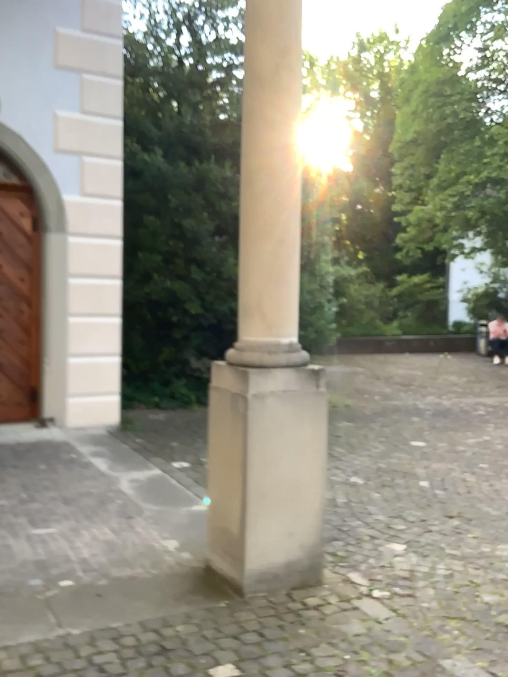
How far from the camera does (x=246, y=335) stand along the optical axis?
310 centimetres

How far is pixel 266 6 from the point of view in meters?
2.98

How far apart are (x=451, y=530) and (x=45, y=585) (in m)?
2.32

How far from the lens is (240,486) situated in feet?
9.86

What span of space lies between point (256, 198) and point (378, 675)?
6.31 ft

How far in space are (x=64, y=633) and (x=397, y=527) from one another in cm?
212

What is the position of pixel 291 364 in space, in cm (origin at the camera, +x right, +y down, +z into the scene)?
(17, 11, 305)

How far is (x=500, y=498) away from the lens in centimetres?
478

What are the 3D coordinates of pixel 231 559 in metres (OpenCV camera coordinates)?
(-0.10, 0.97, 3.07)

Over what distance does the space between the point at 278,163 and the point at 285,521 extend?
158 cm

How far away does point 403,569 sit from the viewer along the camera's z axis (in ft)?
11.2

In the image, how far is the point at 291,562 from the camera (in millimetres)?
3136

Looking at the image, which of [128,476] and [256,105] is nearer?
[256,105]

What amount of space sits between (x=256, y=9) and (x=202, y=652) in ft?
8.63

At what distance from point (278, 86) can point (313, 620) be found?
7.34ft

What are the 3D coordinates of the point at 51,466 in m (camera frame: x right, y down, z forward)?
(-1.37, 0.87, 4.73)

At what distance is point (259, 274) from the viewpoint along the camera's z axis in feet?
9.96

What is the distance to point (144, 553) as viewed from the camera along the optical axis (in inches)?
133

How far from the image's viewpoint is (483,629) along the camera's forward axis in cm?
282
